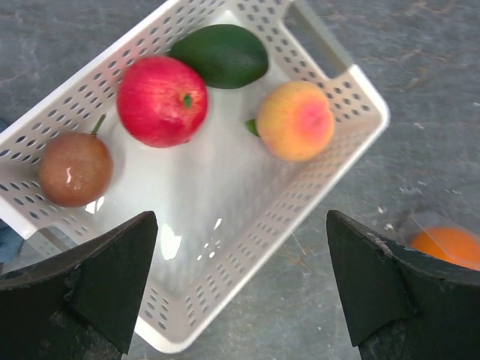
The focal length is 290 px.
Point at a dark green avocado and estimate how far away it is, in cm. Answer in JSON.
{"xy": [223, 54], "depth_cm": 26.8}
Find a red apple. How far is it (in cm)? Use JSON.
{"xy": [162, 100], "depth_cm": 23.3}
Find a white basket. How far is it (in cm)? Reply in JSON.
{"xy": [330, 160], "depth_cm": 30.1}
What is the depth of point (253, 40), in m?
0.277
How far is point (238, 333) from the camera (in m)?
0.324
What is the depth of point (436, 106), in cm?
39.8
